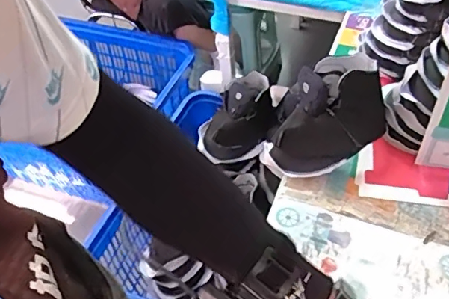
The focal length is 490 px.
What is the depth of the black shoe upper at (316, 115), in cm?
91.2
